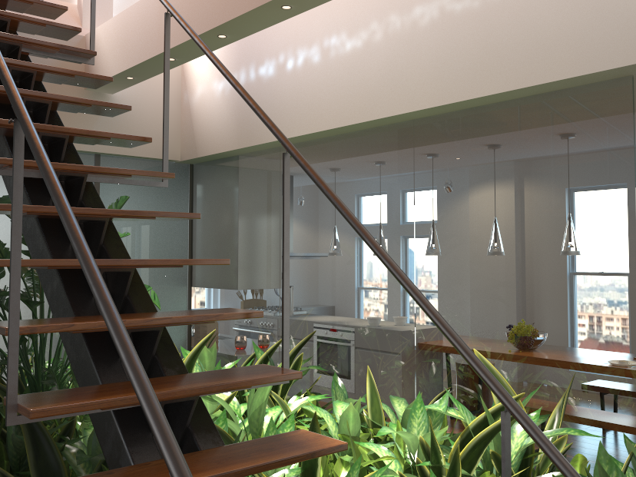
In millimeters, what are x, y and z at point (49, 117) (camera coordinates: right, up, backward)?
(-1128, 511, -2880)

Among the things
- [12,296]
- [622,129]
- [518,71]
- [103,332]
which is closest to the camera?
[12,296]

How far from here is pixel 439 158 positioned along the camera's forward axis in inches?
138

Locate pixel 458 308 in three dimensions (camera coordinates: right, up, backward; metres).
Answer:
(0.71, -0.35, -3.40)

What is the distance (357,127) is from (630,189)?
161 cm

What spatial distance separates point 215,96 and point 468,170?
2.28m

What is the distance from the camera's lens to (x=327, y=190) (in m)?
1.96

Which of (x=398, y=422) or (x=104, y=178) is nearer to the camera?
(x=104, y=178)

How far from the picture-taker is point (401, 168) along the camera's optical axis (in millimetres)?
3716

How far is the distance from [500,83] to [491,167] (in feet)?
1.37

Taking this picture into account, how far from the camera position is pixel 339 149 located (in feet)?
13.5

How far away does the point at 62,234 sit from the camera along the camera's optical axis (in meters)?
2.30

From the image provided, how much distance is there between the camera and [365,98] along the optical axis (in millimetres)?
3732

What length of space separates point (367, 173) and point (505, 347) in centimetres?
130

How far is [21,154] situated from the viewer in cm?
162

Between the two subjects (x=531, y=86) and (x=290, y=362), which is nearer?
(x=531, y=86)

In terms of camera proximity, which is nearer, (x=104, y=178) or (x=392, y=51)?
(x=104, y=178)

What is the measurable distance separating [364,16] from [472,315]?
174cm

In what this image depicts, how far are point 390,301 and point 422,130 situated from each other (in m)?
0.95

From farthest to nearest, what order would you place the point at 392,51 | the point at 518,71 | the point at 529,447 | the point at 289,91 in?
the point at 289,91, the point at 392,51, the point at 518,71, the point at 529,447

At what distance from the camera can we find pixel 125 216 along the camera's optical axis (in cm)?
233

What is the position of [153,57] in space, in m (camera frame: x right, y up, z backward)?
(-0.98, 1.08, -4.05)

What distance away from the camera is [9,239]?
4597mm
